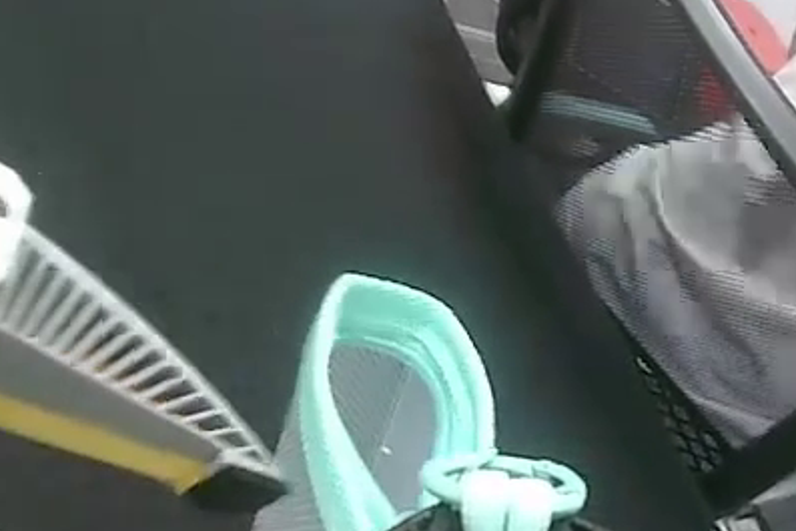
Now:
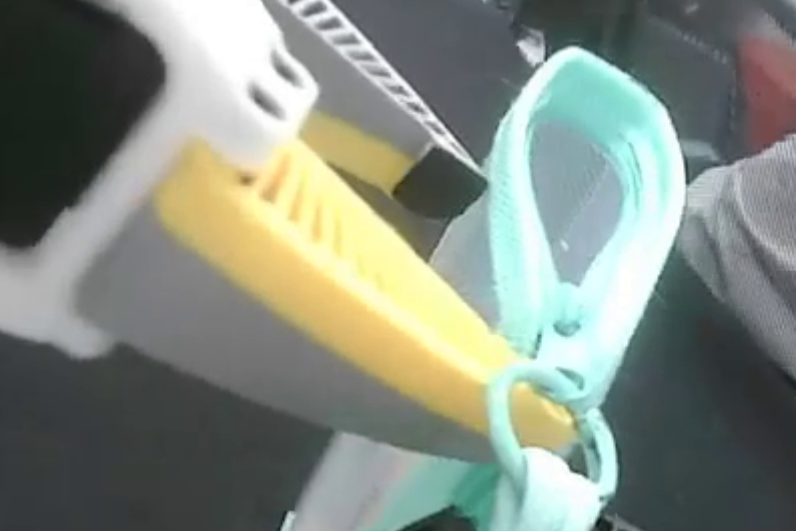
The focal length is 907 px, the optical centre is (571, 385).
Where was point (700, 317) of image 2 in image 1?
[593, 329]
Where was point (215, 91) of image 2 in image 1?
out of view
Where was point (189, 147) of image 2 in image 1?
out of view
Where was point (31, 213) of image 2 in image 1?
out of view
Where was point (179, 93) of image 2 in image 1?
out of view
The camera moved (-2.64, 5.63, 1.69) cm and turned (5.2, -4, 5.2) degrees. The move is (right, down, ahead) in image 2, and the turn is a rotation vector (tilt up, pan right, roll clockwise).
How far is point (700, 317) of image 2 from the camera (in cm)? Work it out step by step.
Match in image 1: (593, 329)
Lens distortion: small
Without the rotation = (593, 329) rotated by (-5.2, 4, -5.2) degrees = (655, 407)
Shift in y = 407 − 317 = 90 px
Pixels from centre = 407 − 385 = 22 px
Depth = (focal length × move down − pixels from centre × move ahead) ÷ shift = (907 × 5.63 − 22 × 1.69) ÷ 90 = (5106.41 − 37.18) ÷ 90 = 5069.23 ÷ 90 = 56.3 cm
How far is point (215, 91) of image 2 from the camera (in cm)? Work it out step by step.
Match in image 1: out of view, so can't triangulate
Estimated depth ≈ 8.9 cm
